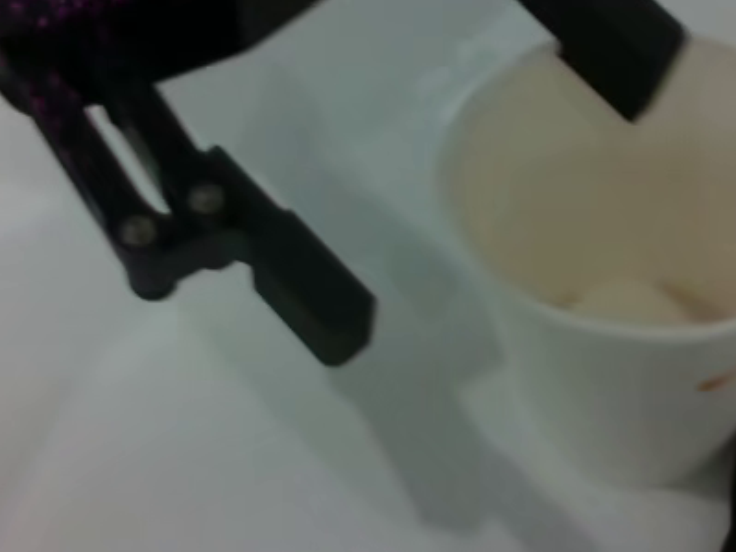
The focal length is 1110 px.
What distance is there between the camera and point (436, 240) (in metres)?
0.306

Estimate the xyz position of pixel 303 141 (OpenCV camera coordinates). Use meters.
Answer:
(-0.019, -0.040, 0.333)

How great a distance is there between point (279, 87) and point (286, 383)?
0.104 m

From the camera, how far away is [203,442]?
0.928ft

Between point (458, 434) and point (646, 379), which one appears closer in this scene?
point (646, 379)

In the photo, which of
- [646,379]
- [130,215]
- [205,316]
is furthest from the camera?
[205,316]

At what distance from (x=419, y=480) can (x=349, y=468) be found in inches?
0.70

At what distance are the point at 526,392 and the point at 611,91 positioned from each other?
0.288ft

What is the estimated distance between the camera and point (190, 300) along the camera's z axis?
0.307 meters

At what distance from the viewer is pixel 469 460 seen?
0.880 feet

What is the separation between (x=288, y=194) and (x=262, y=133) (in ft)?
0.084

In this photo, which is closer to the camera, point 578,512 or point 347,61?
point 578,512

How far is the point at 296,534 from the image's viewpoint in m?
0.265

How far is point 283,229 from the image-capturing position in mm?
155

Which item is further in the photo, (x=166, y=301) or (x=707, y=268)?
(x=166, y=301)

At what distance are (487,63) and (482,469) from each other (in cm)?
13.3

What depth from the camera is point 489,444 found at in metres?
0.270

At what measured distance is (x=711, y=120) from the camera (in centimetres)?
22.5

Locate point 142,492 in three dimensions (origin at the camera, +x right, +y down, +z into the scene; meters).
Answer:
(-0.055, 0.053, 0.278)

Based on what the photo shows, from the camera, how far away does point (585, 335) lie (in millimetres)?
192

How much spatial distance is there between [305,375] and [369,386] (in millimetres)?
18

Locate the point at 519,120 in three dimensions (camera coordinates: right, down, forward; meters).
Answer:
(0.030, -0.031, 0.224)

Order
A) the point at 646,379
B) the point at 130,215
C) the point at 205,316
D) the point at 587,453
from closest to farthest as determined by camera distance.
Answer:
the point at 130,215
the point at 646,379
the point at 587,453
the point at 205,316
